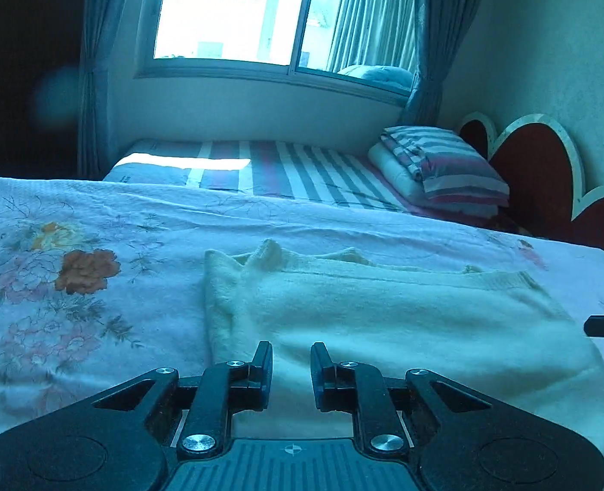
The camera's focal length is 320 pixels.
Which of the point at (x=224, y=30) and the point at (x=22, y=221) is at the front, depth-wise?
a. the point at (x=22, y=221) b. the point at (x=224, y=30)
a. the point at (x=22, y=221)
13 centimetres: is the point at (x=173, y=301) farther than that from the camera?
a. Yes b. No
a. Yes
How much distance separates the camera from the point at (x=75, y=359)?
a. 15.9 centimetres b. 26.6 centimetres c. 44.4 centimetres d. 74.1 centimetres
a. 15.9 centimetres
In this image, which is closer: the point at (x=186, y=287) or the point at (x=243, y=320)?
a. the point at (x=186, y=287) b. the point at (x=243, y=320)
b. the point at (x=243, y=320)
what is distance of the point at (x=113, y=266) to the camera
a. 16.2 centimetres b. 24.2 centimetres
b. 24.2 centimetres
